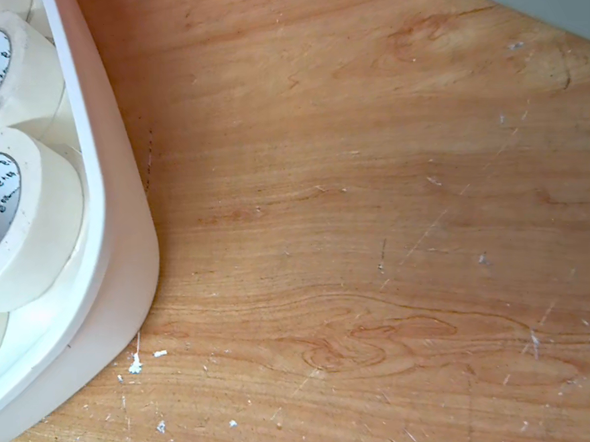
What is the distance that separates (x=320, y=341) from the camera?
0.836 feet

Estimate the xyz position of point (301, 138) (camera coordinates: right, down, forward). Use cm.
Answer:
(0.2, -5.0, 30.8)

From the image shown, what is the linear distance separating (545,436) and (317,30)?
269 mm

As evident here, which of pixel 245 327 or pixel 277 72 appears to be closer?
pixel 245 327

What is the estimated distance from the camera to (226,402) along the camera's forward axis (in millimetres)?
260

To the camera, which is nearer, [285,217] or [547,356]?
[547,356]

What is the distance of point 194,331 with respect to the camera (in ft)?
0.930

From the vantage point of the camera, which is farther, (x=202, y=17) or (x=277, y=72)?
(x=202, y=17)

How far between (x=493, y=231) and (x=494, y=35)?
11.4cm

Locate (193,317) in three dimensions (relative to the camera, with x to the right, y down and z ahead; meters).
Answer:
(-0.068, 0.060, 0.288)

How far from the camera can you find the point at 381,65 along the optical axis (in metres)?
0.307

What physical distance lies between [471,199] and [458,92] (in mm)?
64

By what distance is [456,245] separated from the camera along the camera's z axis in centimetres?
25.1

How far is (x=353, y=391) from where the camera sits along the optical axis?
0.240 metres

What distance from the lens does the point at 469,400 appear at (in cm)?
22.2

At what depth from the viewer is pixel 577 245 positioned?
23.2 centimetres

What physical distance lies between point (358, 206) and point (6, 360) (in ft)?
0.888

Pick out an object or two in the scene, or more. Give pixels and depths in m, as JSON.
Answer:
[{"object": "tub", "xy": [125, 260], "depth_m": 0.237}]
